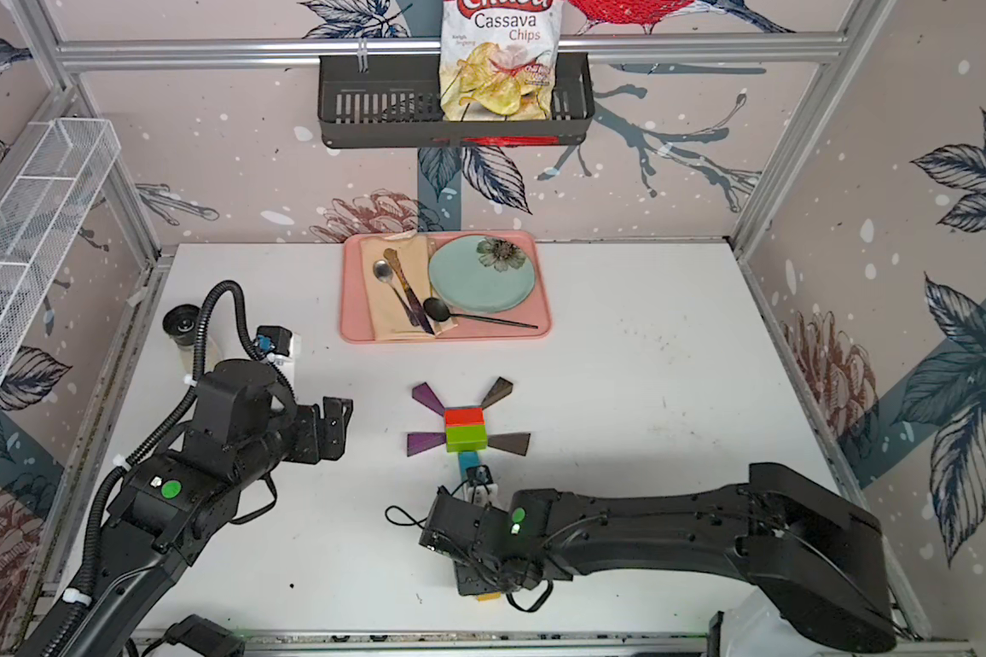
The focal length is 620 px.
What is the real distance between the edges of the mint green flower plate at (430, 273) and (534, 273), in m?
0.196
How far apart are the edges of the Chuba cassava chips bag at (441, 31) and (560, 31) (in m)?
0.166
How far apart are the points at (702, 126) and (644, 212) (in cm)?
20.3
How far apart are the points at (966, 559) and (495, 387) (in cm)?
63.2
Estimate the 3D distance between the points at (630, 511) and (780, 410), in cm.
61.8
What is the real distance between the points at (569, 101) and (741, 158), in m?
0.397
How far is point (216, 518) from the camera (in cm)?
51.9
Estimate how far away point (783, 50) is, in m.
0.940
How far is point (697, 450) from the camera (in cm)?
94.9
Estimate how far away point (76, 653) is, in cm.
43.1
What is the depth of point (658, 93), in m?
1.029
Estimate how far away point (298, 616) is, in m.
0.830
